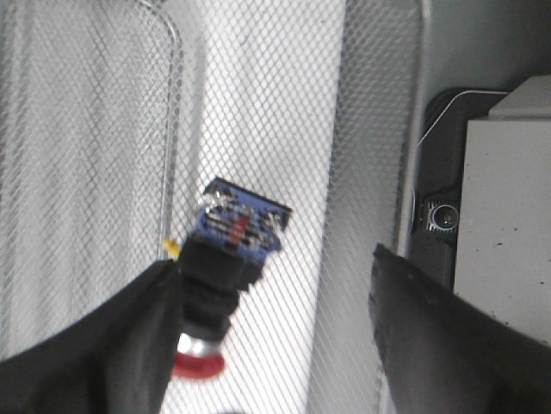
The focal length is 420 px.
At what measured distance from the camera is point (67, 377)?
0.062 metres

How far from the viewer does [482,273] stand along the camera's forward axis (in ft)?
2.422

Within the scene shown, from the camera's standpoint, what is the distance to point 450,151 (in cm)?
86.2

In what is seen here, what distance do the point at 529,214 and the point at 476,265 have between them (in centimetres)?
15.3

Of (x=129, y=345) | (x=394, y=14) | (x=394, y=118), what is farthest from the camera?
(x=394, y=118)

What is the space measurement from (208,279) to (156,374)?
6.5 centimetres

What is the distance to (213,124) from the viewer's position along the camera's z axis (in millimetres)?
279

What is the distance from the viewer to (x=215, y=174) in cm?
28.0

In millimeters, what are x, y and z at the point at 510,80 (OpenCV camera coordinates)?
(499, -228, 906)

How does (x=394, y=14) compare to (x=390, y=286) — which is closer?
(x=390, y=286)

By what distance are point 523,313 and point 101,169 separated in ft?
2.097

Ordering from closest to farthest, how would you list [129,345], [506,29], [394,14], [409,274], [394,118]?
[129,345] < [409,274] < [394,14] < [394,118] < [506,29]

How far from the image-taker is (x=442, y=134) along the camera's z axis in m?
0.883

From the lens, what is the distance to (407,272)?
0.103 meters

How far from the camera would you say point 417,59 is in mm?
201

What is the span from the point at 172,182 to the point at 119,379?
0.703 feet

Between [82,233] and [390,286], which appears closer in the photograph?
[390,286]

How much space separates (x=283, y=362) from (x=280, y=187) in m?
0.118

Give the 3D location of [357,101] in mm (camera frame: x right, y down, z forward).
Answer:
(52, -56, 272)

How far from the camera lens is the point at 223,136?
279 mm

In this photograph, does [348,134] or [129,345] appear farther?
[348,134]

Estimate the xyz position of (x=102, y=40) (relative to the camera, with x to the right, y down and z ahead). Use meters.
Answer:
(-0.114, -0.097, 0.279)

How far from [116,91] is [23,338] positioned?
0.180 meters
